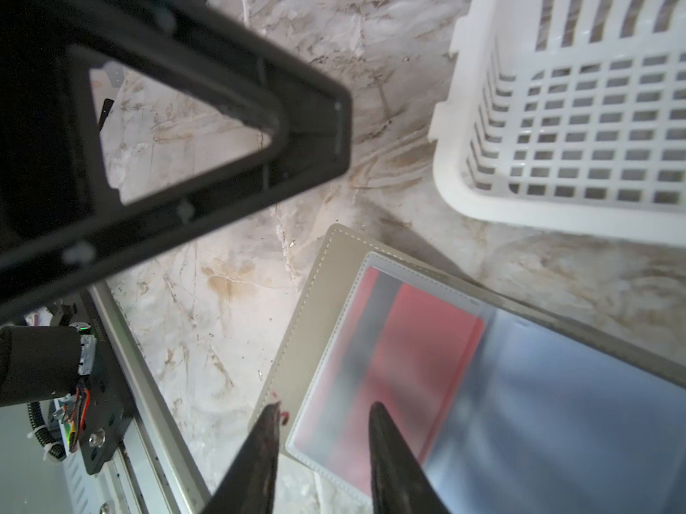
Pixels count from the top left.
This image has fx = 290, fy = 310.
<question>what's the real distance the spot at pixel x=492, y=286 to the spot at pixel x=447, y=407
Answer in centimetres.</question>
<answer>5.3cm.</answer>
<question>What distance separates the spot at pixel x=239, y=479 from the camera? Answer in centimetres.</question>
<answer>6.3cm.</answer>
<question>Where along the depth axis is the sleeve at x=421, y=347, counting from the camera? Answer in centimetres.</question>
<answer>12.4cm.</answer>
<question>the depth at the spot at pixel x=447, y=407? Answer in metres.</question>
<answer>0.123m.</answer>
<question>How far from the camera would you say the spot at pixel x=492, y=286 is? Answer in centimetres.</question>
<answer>13.4cm.</answer>
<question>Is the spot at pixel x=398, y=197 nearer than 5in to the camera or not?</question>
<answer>No.</answer>
